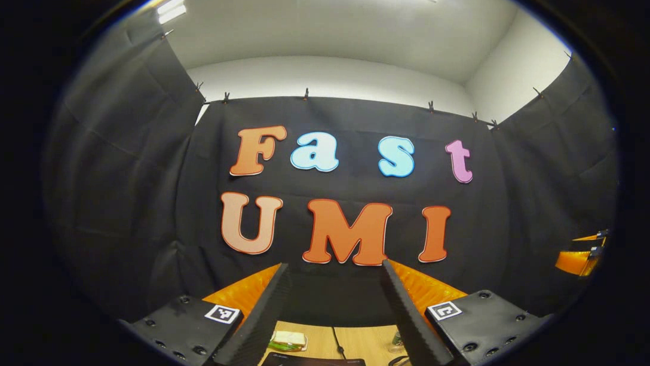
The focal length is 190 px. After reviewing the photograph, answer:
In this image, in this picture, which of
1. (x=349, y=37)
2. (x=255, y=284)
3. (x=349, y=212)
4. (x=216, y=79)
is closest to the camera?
(x=255, y=284)

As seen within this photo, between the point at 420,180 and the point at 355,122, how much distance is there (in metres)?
0.501

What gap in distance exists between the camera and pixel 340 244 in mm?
755

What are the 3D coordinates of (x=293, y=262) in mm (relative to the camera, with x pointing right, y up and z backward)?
(-135, -383, -744)

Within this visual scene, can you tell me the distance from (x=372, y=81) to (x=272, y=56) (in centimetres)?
137.0

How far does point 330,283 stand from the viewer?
708 millimetres

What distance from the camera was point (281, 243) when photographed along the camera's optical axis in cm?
77.1

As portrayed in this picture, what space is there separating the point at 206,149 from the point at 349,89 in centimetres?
164.9

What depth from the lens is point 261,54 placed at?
75.86 inches

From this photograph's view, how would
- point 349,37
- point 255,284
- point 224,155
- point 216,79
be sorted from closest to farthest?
point 255,284 → point 224,155 → point 349,37 → point 216,79

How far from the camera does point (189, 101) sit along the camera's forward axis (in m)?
0.907

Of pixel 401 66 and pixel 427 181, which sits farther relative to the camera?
pixel 401 66

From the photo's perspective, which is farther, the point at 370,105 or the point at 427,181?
the point at 370,105

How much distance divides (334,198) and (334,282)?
1.376ft

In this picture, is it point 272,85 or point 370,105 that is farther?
point 272,85

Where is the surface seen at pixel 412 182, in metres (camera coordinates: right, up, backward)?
(0.412, 0.000, -0.835)

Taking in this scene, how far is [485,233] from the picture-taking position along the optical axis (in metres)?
0.672

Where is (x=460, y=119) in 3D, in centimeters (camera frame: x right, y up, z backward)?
(92.6, 49.1, -100.2)

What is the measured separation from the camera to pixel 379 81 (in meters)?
1.897

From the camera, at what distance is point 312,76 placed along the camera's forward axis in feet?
6.226

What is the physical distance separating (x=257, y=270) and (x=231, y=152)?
695mm

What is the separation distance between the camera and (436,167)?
85.7cm

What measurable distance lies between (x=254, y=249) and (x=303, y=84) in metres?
1.951
